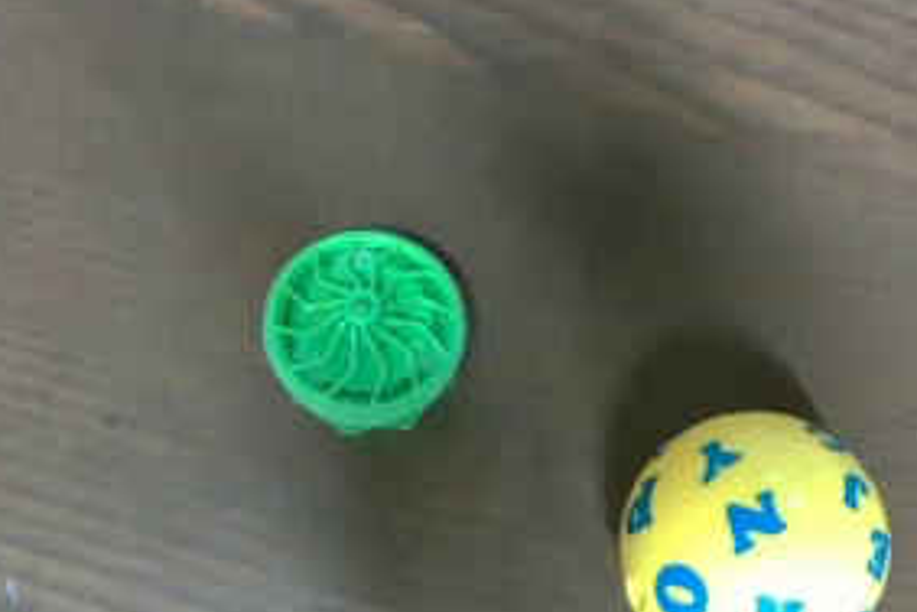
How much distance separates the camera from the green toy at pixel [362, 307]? Approx. 27.3 centimetres.
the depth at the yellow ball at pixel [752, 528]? Approx. 23.5 centimetres.
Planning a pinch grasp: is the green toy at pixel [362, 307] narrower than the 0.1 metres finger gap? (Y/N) Y.
